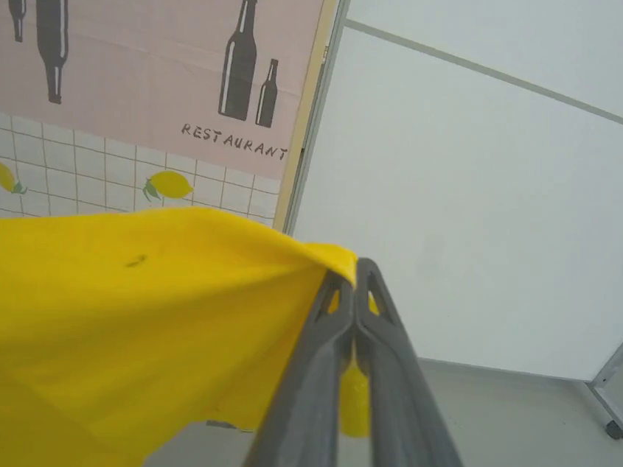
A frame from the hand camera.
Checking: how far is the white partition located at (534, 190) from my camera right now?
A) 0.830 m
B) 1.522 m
A
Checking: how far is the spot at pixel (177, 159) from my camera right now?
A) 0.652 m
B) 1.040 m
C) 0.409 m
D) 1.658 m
A
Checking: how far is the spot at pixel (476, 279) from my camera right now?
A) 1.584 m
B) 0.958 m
B
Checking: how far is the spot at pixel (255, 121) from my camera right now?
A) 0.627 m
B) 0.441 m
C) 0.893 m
A
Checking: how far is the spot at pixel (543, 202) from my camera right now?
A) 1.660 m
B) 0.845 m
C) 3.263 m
B
